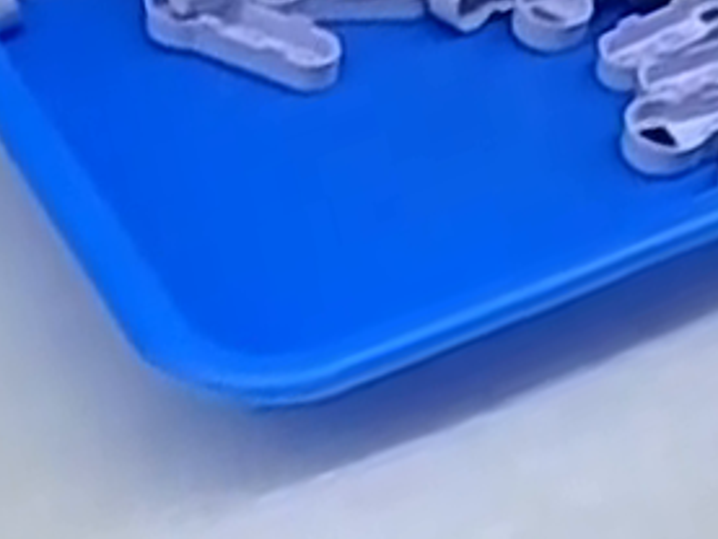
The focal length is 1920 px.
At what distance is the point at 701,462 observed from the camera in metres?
0.398

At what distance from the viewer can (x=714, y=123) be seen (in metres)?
0.454

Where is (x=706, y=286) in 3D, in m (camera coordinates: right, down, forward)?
(0.079, 0.004, 0.435)

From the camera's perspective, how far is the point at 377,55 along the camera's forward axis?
48.4cm

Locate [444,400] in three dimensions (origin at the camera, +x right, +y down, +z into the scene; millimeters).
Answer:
(18, 28, 406)

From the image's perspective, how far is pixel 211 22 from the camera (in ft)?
1.523

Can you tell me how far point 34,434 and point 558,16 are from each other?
0.180 metres

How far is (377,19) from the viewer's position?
18.95 inches

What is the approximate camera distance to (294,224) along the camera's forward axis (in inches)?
17.93

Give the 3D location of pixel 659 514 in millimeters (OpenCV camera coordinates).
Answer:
(61, 49, 386)

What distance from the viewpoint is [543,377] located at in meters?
0.413

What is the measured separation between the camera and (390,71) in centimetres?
48.4

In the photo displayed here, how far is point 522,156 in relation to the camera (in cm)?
46.2

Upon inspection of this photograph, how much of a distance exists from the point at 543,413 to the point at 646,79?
0.103 metres
